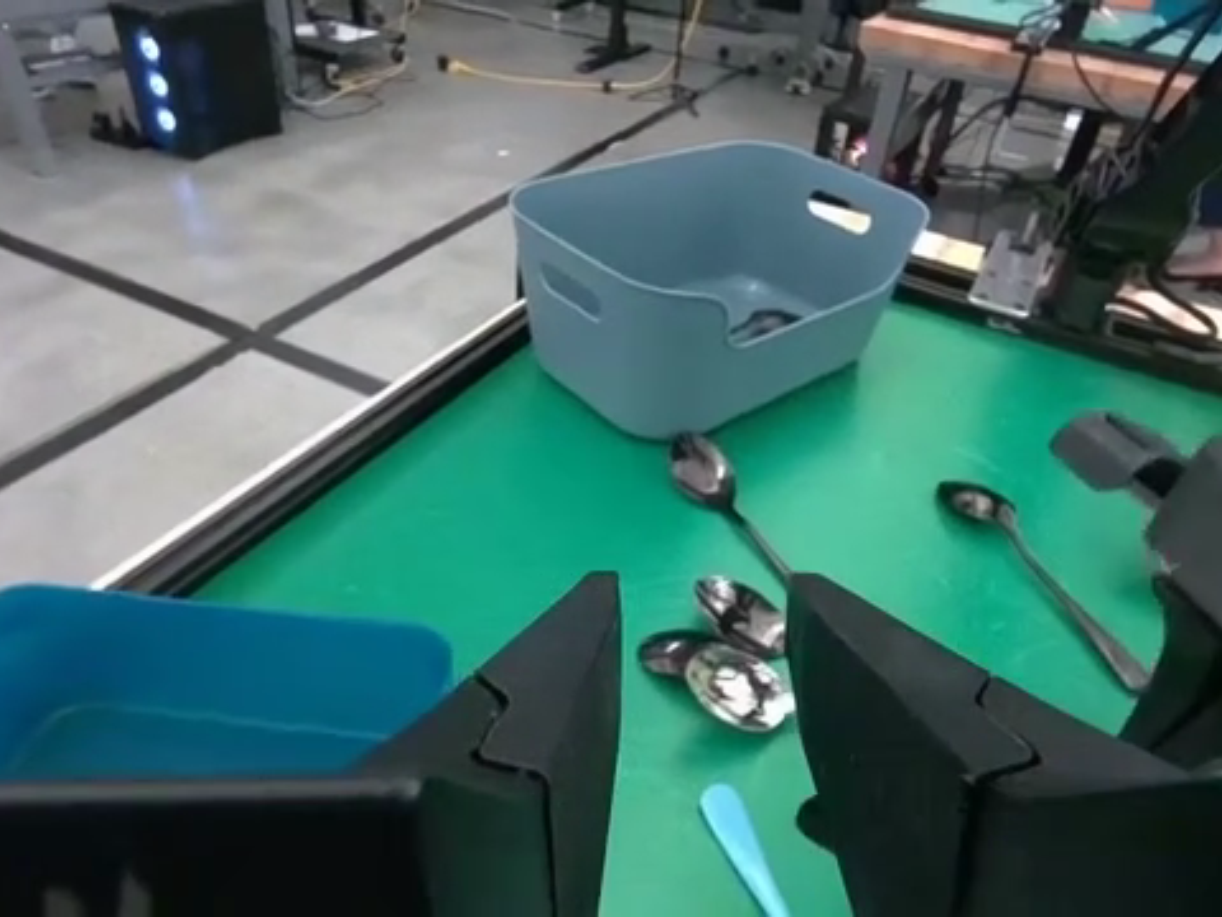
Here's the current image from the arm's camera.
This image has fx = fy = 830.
* **distant one of the dark spoon near (968, 500), the blue handle near (726, 816):** The dark spoon.
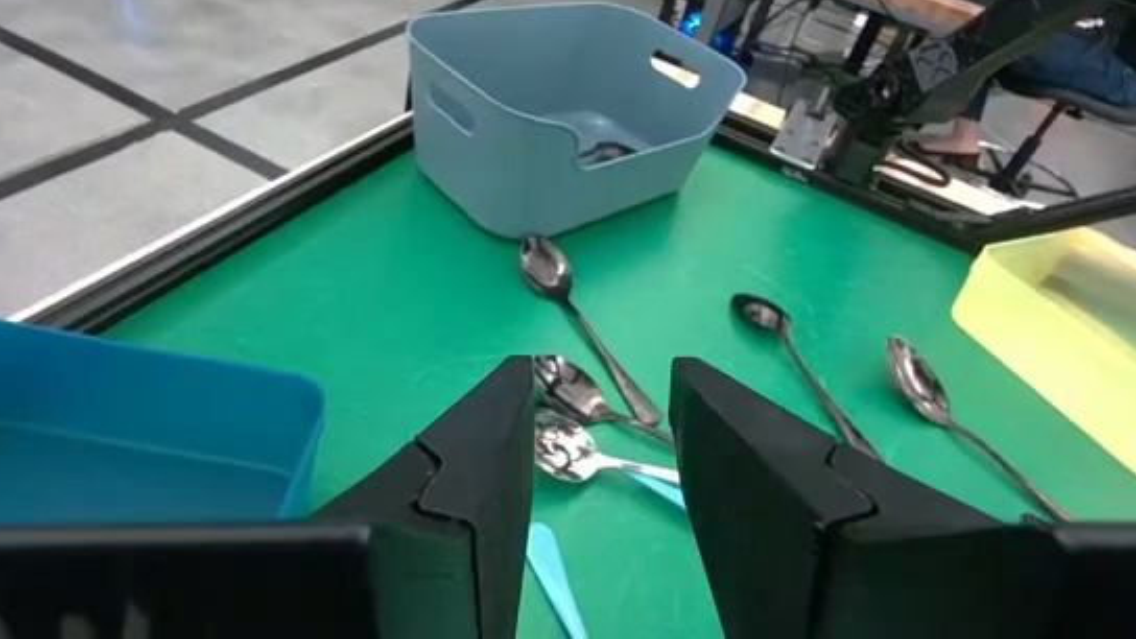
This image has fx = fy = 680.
* **distant one of the handle near (644, 408), the grey-blue bin near (537, 84):** The grey-blue bin.
